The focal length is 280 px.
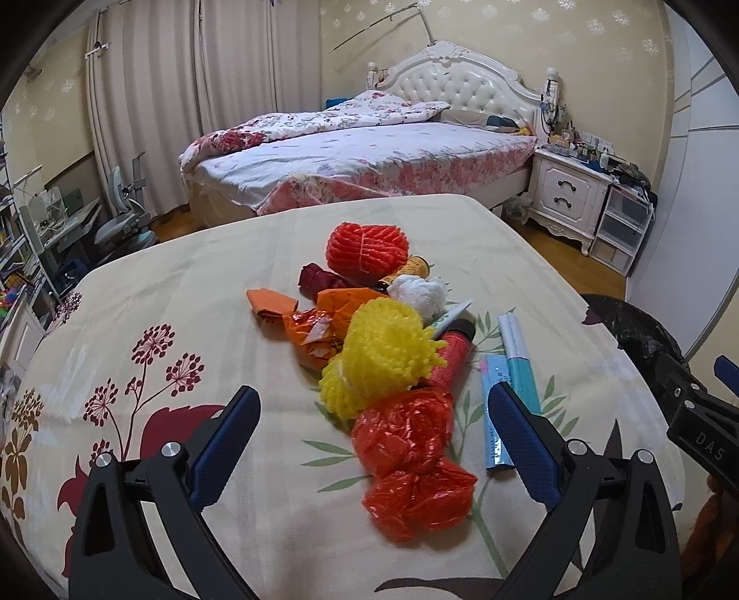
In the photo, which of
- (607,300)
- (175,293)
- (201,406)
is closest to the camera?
(201,406)

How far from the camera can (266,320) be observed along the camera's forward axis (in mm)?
218

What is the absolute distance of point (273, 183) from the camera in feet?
1.923

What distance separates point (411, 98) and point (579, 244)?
6.278 feet

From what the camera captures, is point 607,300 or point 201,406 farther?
point 607,300

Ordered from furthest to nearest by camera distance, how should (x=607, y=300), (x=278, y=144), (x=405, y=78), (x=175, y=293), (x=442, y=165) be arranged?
(x=405, y=78), (x=278, y=144), (x=442, y=165), (x=607, y=300), (x=175, y=293)

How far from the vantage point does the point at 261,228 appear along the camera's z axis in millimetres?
373

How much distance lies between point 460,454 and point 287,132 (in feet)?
4.737

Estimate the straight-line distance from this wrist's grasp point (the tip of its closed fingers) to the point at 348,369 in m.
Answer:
0.016

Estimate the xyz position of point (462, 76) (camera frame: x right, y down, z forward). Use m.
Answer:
(0.722, -1.897, 1.629)

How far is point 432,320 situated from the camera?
0.216 m

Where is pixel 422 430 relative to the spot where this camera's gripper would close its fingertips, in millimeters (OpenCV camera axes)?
(23, 20, -10)

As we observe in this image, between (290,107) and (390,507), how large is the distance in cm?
333.5

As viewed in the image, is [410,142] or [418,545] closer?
[418,545]

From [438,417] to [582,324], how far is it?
0.193 meters

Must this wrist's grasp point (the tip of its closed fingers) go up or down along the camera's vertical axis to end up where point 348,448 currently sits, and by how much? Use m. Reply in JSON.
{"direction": "down", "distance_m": 0.048}

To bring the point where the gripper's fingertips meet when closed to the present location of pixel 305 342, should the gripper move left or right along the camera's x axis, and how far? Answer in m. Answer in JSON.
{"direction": "left", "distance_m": 0.044}

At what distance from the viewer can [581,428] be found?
146 mm

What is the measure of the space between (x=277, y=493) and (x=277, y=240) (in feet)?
0.971

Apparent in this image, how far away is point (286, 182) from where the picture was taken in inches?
20.15

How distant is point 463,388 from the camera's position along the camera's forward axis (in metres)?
0.181

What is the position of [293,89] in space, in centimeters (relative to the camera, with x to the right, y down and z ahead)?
(-85.9, -236.5, 226.2)

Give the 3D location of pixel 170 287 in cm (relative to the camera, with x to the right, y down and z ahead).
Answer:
(-24.9, -2.7, 28.1)

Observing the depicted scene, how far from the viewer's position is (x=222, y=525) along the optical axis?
0.363 ft

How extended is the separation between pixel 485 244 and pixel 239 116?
2917mm

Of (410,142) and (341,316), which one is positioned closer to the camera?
(341,316)

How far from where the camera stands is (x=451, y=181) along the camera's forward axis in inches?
37.67
